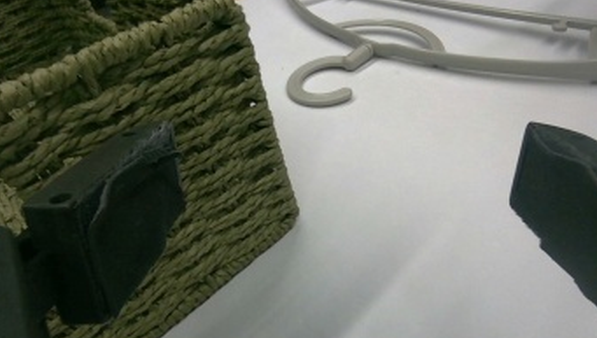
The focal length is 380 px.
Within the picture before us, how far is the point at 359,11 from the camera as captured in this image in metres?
0.403

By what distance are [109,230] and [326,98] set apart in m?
0.227

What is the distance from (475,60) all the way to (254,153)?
0.206 meters

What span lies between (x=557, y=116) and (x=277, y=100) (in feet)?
0.638

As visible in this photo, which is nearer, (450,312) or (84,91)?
(84,91)

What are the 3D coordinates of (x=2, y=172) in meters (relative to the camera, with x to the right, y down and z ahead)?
(-0.078, 0.001, 0.105)

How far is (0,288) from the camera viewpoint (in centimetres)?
5.6

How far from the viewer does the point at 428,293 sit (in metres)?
0.164

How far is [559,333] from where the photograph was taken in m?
0.142

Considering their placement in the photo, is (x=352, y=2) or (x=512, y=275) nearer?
(x=512, y=275)

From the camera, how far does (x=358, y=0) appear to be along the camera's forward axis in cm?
42.7

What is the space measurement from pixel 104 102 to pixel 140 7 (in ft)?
0.324

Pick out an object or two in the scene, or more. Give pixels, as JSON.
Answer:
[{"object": "hanger", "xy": [475, 53]}]

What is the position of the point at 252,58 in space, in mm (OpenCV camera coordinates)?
(-16, -40, 138)

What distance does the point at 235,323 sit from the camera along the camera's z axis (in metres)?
0.171

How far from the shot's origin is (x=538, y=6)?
0.347m

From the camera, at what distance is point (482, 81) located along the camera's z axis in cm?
27.2

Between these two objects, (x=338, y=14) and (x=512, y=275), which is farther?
(x=338, y=14)
